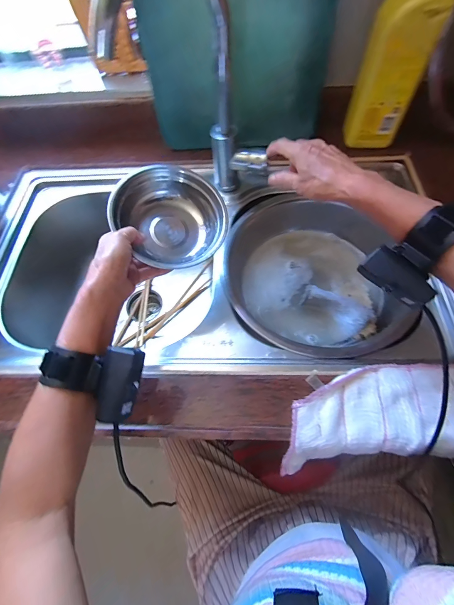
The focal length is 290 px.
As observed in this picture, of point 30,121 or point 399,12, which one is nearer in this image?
point 399,12

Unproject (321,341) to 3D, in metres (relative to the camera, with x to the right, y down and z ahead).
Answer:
(0.163, 0.067, 0.494)

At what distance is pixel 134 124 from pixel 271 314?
1.570ft

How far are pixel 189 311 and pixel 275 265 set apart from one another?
0.26 meters

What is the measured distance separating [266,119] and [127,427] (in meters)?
0.56

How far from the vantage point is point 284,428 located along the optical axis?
340 mm

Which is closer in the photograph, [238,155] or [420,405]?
[420,405]

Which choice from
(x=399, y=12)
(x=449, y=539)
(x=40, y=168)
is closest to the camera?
(x=399, y=12)

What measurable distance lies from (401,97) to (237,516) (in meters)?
0.76

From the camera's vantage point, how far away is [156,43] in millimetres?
451

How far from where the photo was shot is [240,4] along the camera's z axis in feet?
1.41

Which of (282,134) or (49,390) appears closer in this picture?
(49,390)

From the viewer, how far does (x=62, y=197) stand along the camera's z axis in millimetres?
578

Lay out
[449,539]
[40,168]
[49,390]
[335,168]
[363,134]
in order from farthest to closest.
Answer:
1. [449,539]
2. [40,168]
3. [363,134]
4. [335,168]
5. [49,390]

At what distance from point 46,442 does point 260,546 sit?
0.33 meters

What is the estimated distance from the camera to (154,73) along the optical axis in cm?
48.4

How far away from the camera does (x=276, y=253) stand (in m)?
0.58

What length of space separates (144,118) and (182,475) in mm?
705

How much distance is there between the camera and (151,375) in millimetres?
382

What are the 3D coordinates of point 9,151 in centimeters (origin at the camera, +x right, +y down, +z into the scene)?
(-47.6, -33.2, 63.3)

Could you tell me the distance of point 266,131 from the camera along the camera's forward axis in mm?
553

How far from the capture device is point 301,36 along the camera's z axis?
455 millimetres

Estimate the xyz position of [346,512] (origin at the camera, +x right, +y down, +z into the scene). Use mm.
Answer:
(196, 346, 476)
